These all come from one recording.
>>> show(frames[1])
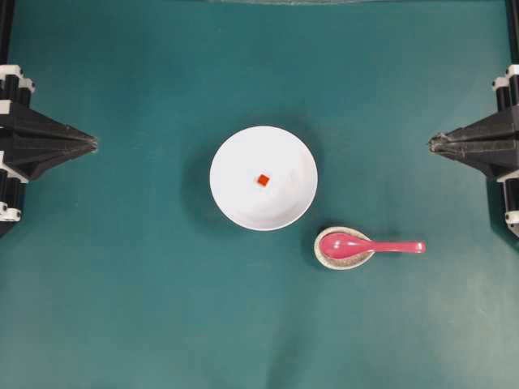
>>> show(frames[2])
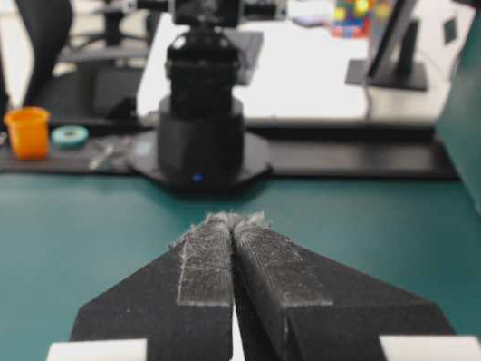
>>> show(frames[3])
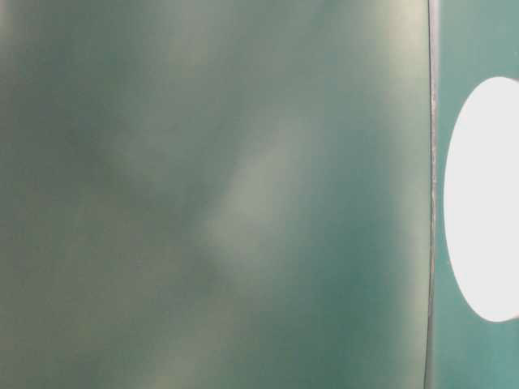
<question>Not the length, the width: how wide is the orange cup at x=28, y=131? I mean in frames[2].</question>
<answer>5.8 cm</answer>
